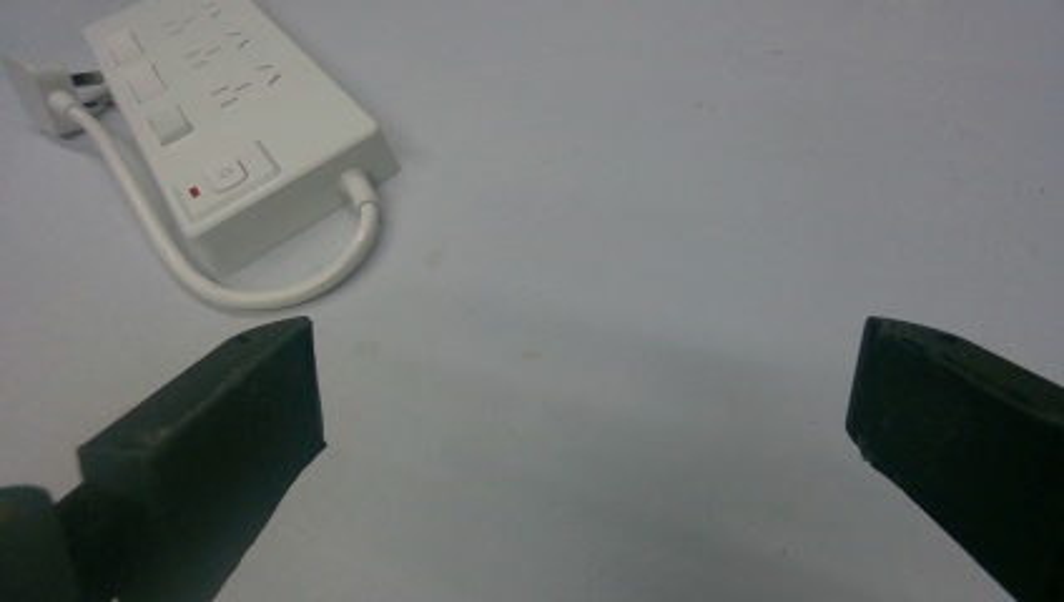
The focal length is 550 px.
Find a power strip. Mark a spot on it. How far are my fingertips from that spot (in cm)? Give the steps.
Where the fingertips would meet: at (574, 332), depth ≈ 11.2 cm
Power strip: at (252, 131), depth ≈ 23.2 cm
Forward = object depth - fingertip depth = 23.2 - 11.2 = 12.0 cm
Right of the fingertips ≈ -12.8 cm
Down from the fingertips ≈ -7.8 cm
Total distance = √(forward² + right² + down²) = √(12.0² + (-12.8)² + (-7.8)²) = 19.2 cm
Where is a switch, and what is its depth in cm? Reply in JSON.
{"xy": [141, 76], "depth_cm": 27.0}
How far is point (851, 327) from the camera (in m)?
0.174
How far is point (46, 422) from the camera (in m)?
0.193
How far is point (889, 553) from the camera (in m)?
0.139
